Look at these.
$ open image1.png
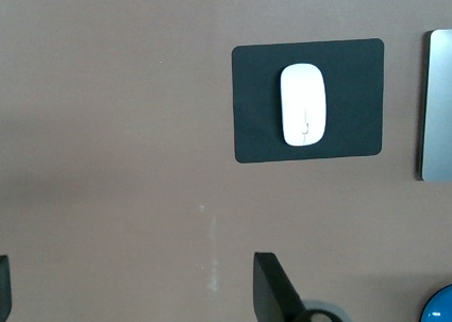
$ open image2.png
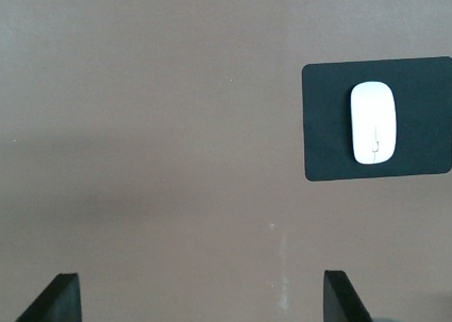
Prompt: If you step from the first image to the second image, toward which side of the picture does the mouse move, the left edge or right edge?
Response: Right edge

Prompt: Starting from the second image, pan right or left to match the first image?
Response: Right

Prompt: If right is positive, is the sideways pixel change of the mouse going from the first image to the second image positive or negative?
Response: Positive

